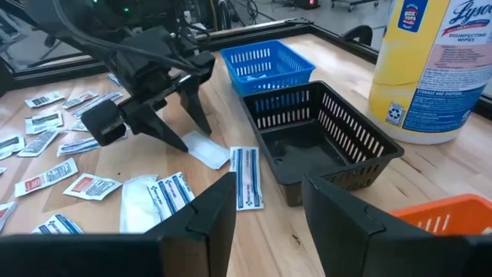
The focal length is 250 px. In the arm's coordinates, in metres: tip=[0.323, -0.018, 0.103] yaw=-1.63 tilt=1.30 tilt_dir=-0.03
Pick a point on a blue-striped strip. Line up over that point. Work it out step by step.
Blue-striped strip: pixel (183, 193)
Going straight down, the gripper lands: below the picture
Error right in the picture: about -0.088 m
Error up in the picture: about 0.101 m
Picture right, in the arm's axes = (cos(yaw), sin(yaw)) = (cos(-1.63), sin(-1.63)) = (-0.059, -0.998)
Picture up, in the arm's axes = (-sin(yaw), cos(yaw)) = (0.998, -0.059)
Move = error right * picture right + error up * picture up = -0.088 * (-0.059, -0.998) + 0.101 * (0.998, -0.059) = (0.106, 0.082) m
New position = tip + move = (0.323, -0.018) + (0.106, 0.082) = (0.429, 0.064) m
Distance to move = sqrt(0.106^2 + 0.082^2) = 0.134 m
Lined up already (within 0.02 m)? 0.134 >= 0.02, so no
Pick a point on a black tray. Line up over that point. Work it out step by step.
Black tray: pixel (318, 138)
Going straight down, the gripper lands: below the picture
Error right in the picture: about 0.069 m
Error up in the picture: about 0.177 m
Picture right, in the arm's axes = (cos(yaw), sin(yaw)) = (cos(-1.63), sin(-1.63)) = (-0.059, -0.998)
Picture up, in the arm's axes = (-sin(yaw), cos(yaw)) = (0.998, -0.059)
Move = error right * picture right + error up * picture up = 0.069 * (-0.059, -0.998) + 0.177 * (0.998, -0.059) = (0.173, -0.079) m
New position = tip + move = (0.323, -0.018) + (0.173, -0.079) = (0.496, -0.097) m
Distance to move = sqrt(0.173^2 + (-0.079)^2) = 0.190 m
Lined up already (within 0.02 m)? 0.190 >= 0.02, so no
